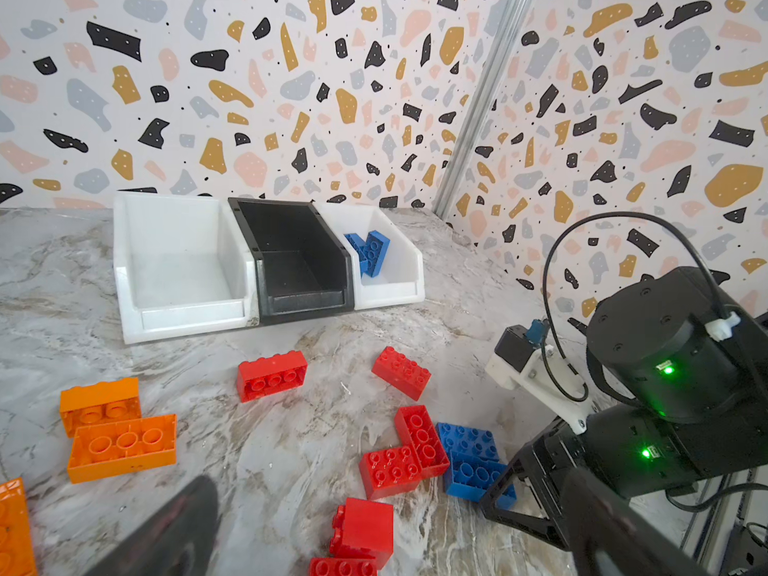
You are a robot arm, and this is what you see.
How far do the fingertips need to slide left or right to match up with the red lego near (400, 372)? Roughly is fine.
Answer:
The left-right offset of the red lego near (400, 372) with respect to the end effector is 2 centimetres right.
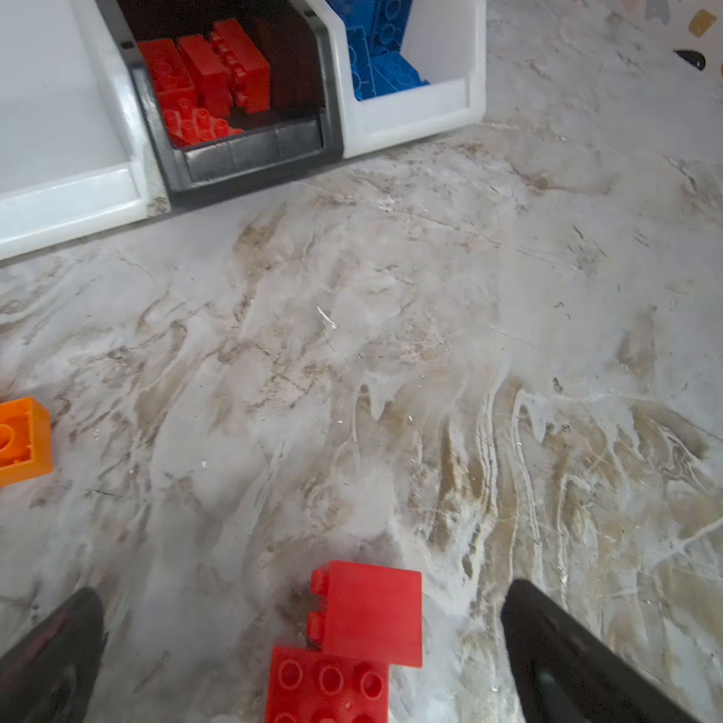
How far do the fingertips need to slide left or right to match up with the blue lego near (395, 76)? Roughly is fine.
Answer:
The left-right offset of the blue lego near (395, 76) with respect to the end effector is 8 centimetres right.
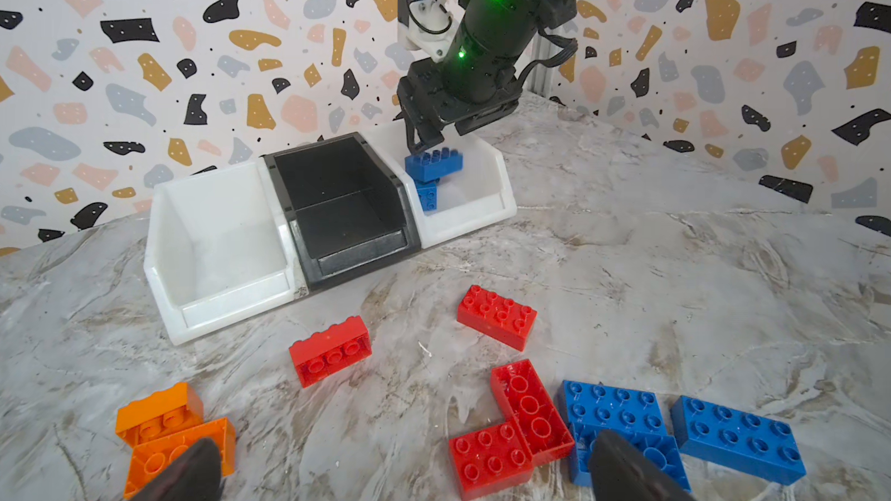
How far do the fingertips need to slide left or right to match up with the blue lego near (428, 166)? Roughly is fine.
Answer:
The left-right offset of the blue lego near (428, 166) with respect to the end effector is 3 centimetres right.
